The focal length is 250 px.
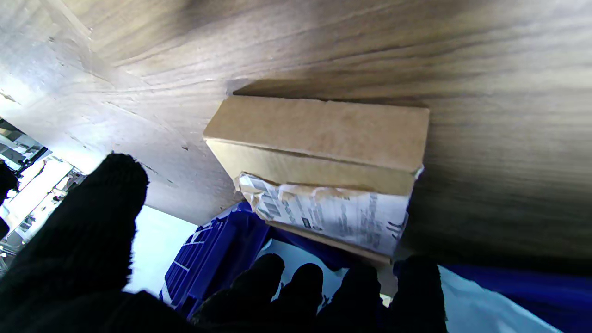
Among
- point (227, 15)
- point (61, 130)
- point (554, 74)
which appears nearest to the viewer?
point (554, 74)

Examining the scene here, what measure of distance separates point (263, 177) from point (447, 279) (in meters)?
0.148

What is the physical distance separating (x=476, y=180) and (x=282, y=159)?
9.4 centimetres

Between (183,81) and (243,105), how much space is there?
5.5 centimetres

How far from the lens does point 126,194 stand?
0.072m

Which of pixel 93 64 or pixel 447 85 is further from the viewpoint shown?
pixel 93 64

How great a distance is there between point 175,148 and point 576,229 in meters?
0.288

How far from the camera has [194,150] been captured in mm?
237

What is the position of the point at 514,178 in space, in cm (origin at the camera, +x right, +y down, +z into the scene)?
(10.1, 0.3, 10.9)

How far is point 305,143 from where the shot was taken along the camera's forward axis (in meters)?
0.103

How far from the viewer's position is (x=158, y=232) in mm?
757

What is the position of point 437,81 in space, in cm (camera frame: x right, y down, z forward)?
(5.6, -3.2, 9.1)

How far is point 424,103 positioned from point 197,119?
5.90 inches

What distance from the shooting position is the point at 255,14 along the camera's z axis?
0.101 meters

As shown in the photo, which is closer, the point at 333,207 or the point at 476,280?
the point at 333,207

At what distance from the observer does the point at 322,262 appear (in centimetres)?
27.4

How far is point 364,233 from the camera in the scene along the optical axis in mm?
130

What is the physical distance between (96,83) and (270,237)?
207 millimetres

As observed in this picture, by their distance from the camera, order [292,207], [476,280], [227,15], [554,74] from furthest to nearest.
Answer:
[476,280] → [292,207] → [227,15] → [554,74]

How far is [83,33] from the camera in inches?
6.42

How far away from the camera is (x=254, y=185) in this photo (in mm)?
136

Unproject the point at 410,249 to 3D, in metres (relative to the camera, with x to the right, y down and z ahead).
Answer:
(0.104, 0.065, 0.208)

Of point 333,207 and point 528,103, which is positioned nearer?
point 528,103
